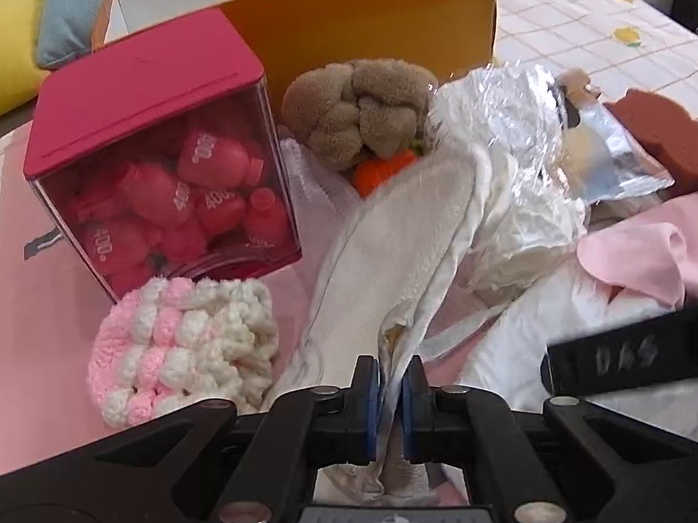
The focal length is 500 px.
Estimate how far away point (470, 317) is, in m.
0.25
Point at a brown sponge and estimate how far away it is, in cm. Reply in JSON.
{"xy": [696, 153], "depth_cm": 28.0}
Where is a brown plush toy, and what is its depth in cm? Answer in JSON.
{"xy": [353, 110], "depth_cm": 24.8}
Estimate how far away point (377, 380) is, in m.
0.12
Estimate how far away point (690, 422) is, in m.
0.19
